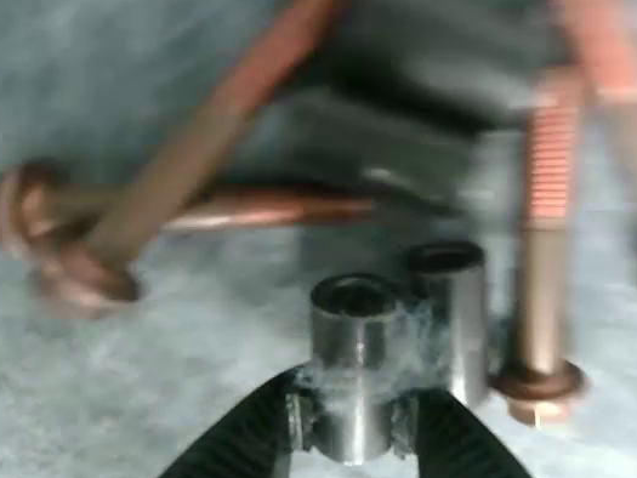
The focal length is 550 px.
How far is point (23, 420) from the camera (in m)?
0.142
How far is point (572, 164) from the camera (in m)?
0.107
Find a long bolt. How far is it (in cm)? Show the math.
Pixel: (84, 274)
Opposite edges: (61, 300), (320, 43)
Size in pixels = √((320 - 61)² + (300 - 43)²) = 365 px
Physical size ≈ 6.7 cm
Distance from the camera = focal length · physical size / size in pixels = 550 · 6.7 / 365 = 10.1 cm
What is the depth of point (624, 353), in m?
0.129
